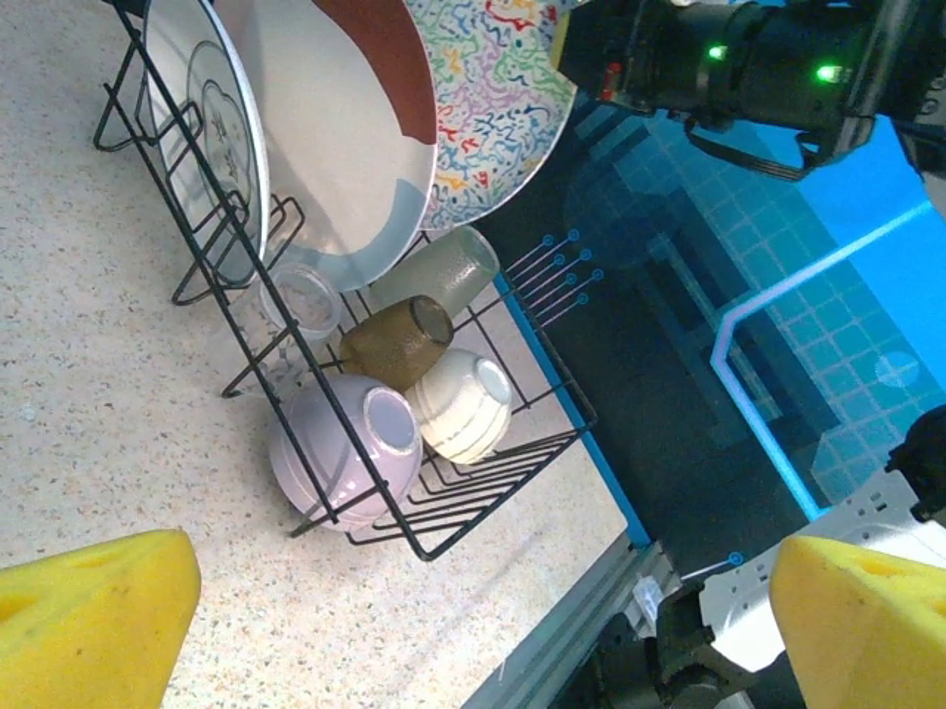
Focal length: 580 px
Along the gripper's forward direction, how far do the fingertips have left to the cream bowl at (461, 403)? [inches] About 14.4 inches.
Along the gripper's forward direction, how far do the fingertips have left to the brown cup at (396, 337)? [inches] About 13.9 inches.
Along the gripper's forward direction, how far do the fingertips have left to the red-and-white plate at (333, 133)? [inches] About 15.1 inches.
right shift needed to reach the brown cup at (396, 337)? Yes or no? No.
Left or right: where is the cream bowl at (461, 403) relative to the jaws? Left.
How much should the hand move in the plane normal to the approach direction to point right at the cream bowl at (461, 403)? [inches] Left by 0.7 inches / down by 7.8 inches.
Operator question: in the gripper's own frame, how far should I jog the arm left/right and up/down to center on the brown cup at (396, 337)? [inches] Left by 2.7 inches / down by 5.0 inches.
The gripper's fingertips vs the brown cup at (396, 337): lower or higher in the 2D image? Lower.
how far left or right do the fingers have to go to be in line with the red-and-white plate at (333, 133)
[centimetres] Left by 11.2 centimetres.
